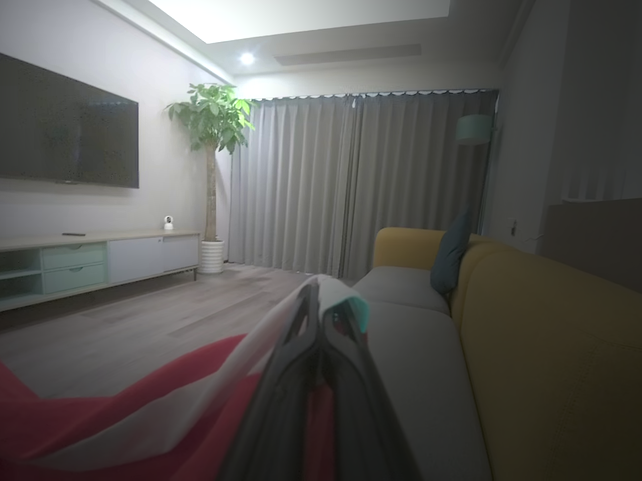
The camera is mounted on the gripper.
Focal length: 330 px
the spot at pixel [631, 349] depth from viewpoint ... 0.43 metres
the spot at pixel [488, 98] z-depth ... 3.46 metres
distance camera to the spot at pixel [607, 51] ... 1.49 metres
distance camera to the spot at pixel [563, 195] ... 1.51 metres
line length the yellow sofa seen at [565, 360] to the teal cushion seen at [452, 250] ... 1.34 metres
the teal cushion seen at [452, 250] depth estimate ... 1.77 metres
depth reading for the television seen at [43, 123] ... 2.16 metres
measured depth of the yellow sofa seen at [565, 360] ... 0.48 metres
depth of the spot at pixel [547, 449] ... 0.46 metres
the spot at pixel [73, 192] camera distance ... 2.44 metres
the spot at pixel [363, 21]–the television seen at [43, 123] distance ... 2.52 metres
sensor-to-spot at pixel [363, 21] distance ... 2.87 metres
